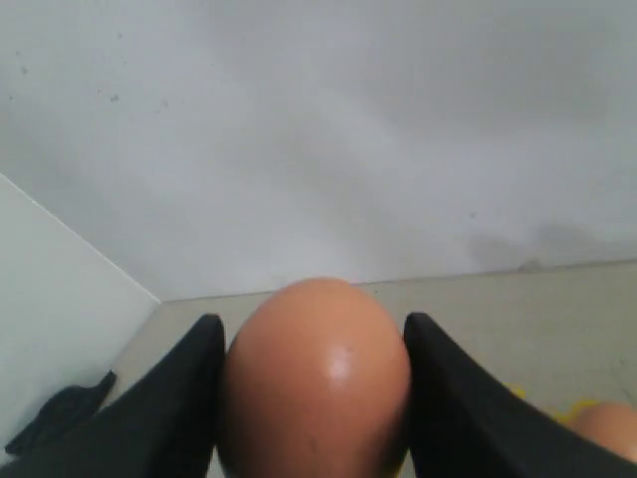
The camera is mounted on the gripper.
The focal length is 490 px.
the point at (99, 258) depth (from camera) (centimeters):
97.9
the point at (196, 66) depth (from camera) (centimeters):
40.3
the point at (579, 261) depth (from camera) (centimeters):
35.5
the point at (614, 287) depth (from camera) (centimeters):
32.4
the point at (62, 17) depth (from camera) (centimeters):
44.3
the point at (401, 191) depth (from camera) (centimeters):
39.7
